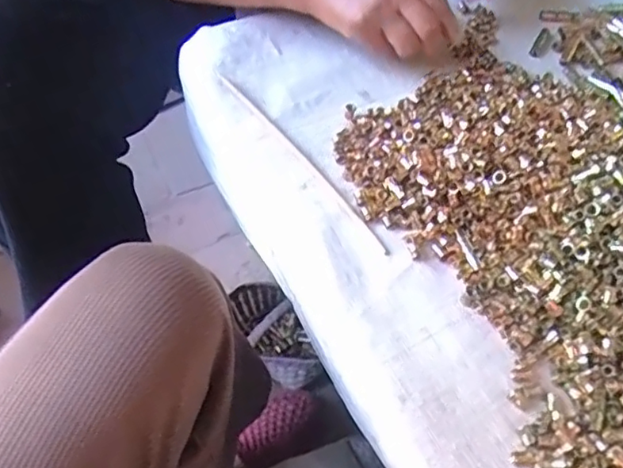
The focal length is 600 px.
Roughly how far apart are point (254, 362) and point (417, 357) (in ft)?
0.756

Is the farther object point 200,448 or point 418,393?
point 200,448

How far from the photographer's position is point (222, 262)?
0.926 meters

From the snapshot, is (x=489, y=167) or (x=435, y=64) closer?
(x=489, y=167)

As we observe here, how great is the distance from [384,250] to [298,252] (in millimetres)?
61

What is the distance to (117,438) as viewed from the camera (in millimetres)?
360

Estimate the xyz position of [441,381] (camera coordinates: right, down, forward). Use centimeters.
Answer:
(8.1, 9.2, 37.7)

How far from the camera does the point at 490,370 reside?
1.255ft

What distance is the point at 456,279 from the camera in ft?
1.376

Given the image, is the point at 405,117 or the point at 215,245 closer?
the point at 405,117

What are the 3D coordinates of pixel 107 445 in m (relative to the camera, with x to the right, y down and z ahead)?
(-0.121, 0.125, 0.358)

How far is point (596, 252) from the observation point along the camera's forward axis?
1.309ft

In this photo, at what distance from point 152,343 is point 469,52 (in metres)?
0.401

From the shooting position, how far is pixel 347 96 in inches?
21.04

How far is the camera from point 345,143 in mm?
489

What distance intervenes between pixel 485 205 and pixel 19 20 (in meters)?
0.423

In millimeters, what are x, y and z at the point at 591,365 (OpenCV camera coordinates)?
(175, 82, 377)

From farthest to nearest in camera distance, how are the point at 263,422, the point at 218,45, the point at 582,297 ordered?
the point at 263,422, the point at 218,45, the point at 582,297

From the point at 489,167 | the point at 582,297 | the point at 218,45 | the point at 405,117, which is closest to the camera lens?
the point at 582,297

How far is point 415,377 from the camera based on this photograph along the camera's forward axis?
37.7 centimetres

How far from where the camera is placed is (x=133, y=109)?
60.1cm

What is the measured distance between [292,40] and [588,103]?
0.265 metres

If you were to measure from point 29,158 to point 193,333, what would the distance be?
318 mm
